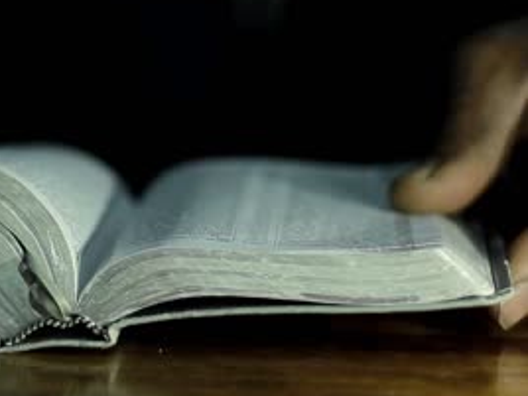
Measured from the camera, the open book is 54.9 cm away.
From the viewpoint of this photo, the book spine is 54.2 cm away.
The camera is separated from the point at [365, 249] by 54.1 cm.
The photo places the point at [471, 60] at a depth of 60.1 cm.
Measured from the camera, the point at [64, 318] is 54.2 cm away.
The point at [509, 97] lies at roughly 58.6 cm from the camera.
